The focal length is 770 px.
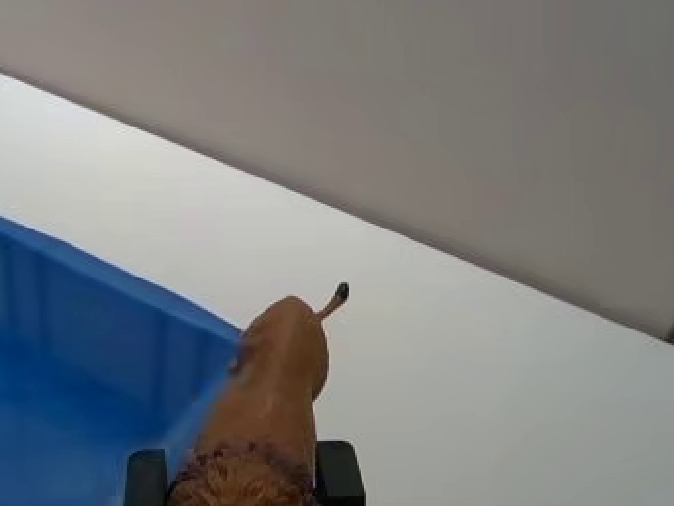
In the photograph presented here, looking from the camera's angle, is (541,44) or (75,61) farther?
(75,61)

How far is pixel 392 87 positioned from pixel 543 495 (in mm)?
278

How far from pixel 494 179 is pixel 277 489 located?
1.362 feet

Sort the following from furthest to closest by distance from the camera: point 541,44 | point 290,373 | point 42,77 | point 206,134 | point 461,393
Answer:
point 42,77 > point 206,134 > point 541,44 > point 461,393 > point 290,373

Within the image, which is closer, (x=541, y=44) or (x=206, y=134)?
(x=541, y=44)

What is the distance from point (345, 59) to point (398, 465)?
28.1cm

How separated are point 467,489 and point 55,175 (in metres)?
0.36

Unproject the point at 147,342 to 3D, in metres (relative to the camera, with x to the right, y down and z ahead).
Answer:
(-0.092, 0.043, 0.366)

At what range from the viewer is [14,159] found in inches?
21.77

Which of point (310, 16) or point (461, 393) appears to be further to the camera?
point (310, 16)

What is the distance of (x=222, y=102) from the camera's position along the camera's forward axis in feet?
1.96

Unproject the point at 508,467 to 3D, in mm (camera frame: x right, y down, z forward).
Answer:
(87, 112, 413)

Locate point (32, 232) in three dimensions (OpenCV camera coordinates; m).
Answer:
(-0.156, -0.011, 0.378)

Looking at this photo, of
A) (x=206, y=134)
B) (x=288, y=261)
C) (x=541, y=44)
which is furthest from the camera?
(x=206, y=134)

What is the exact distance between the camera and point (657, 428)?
461 millimetres

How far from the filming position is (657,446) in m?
0.45

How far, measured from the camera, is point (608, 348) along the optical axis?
51.4cm

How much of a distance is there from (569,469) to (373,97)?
0.27m

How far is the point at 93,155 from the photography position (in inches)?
22.89

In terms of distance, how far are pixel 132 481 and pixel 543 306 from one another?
421mm

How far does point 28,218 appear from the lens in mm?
499

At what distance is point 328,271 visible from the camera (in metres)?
0.52

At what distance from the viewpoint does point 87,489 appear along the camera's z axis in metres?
0.34
